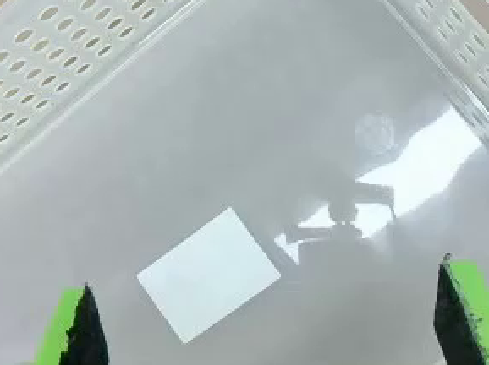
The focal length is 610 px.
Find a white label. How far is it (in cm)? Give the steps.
Pixel: (205, 272)
Opposite edges: (183, 242), (234, 312)
Span in the image = √((234 - 183)² + (312 - 242)²) = 87 px
Physical span ≈ 3.5 cm
Distance = focal length · physical span / span in the image = 610 · 3.5 / 87 = 24.5 cm
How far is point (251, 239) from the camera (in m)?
0.241
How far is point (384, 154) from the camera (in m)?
0.237
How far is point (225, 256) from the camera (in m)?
0.242
